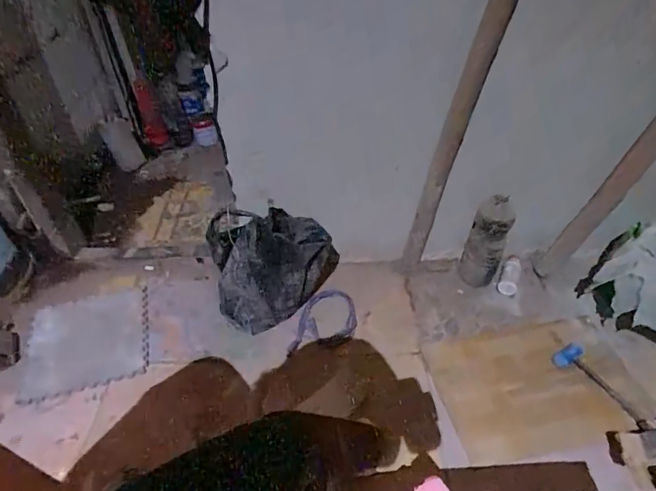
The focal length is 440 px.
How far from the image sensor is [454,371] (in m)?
1.101

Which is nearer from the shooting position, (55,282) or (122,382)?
(122,382)

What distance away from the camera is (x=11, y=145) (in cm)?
112.5

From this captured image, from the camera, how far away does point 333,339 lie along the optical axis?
1165 mm

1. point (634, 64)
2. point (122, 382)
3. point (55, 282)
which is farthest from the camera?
point (55, 282)

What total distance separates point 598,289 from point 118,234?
4.644ft

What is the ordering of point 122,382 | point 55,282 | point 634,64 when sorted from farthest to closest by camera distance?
point 55,282
point 122,382
point 634,64

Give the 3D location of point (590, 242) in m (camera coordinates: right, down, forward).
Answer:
(0.726, -0.009, 1.218)

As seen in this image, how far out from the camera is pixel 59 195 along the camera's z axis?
1.357 m

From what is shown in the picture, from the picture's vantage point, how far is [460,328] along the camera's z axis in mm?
1190

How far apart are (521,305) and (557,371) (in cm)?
21.4

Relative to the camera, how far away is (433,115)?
2.984ft

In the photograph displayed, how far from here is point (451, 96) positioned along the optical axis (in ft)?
2.992

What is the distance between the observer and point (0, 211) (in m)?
1.235

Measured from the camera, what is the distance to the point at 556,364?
1107 millimetres

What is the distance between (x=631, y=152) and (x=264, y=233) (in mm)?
918

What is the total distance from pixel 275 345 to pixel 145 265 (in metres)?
0.497

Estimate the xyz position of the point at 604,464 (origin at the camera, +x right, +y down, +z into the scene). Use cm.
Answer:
(56.9, 45.1, 90.7)

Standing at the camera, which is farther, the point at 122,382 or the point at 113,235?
the point at 113,235

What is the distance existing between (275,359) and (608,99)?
3.334 ft

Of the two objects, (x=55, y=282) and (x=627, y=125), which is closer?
(x=627, y=125)

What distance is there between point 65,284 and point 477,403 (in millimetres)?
1176

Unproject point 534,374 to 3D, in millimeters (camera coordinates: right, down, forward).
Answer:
(513, 321, 1096)
